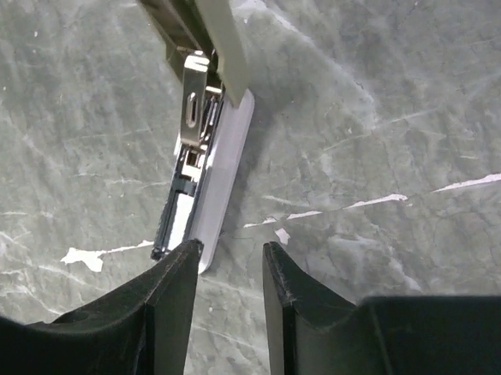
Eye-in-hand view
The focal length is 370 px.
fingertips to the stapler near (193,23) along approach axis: 46 mm
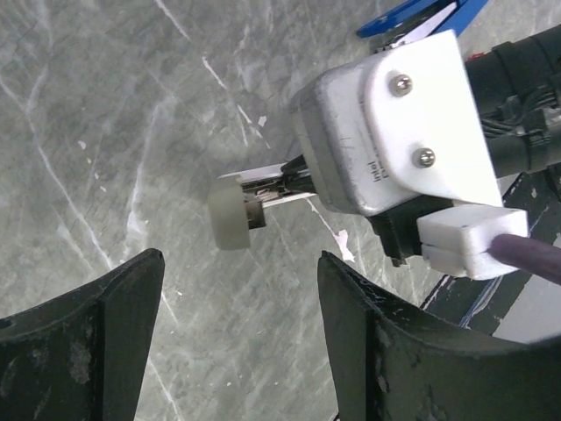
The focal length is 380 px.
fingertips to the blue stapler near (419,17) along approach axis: 247 mm
